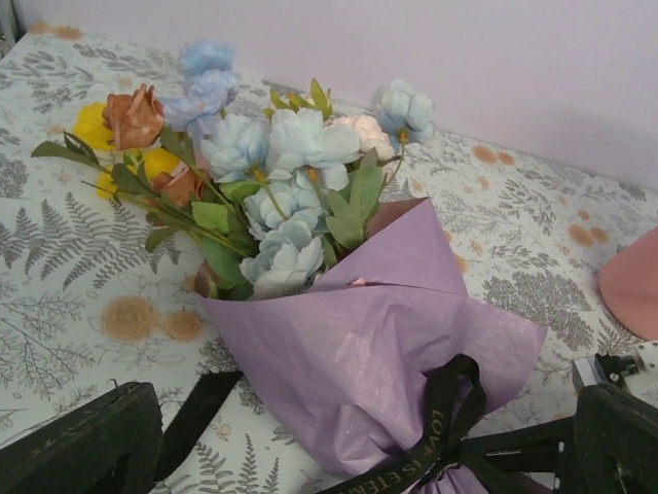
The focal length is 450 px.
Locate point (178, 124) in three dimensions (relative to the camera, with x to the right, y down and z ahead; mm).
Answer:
(-115, -94, 350)

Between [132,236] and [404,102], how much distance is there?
267mm

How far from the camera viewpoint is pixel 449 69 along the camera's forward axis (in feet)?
1.940

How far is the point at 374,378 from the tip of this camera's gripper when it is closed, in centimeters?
18.5

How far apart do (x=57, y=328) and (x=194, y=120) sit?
0.609ft

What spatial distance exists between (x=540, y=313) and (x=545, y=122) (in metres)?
0.320

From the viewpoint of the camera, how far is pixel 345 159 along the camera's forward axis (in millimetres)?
339

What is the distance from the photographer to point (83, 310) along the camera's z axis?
0.355 metres

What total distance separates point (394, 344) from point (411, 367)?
0.031 meters

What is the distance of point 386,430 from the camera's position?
28.4 cm

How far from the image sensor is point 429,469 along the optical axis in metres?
0.283

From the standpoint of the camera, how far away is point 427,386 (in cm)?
31.0

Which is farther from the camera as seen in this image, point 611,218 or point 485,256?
point 611,218

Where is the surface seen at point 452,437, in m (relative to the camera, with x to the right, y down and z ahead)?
(0.084, 0.128, 0.293)

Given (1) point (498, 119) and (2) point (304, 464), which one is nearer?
(2) point (304, 464)

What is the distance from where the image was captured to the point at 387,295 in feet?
0.960

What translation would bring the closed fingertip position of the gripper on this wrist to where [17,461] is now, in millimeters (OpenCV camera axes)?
(-52, -4, -30)

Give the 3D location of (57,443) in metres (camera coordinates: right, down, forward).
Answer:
(-0.041, 0.030, 0.070)

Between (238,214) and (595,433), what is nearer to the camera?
(595,433)

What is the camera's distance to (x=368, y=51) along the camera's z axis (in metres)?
0.576

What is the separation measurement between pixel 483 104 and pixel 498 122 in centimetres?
4.4

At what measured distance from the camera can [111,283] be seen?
374 millimetres

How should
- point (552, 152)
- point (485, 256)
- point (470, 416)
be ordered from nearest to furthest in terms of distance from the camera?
point (470, 416)
point (485, 256)
point (552, 152)

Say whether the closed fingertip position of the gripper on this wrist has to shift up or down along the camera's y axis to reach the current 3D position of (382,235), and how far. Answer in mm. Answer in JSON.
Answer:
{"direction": "up", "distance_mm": 43}

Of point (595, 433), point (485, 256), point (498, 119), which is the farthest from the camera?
point (498, 119)

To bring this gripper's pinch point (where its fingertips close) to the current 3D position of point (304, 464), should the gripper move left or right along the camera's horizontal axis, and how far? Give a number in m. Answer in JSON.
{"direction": "left", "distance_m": 0.026}

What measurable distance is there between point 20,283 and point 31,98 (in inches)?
8.83
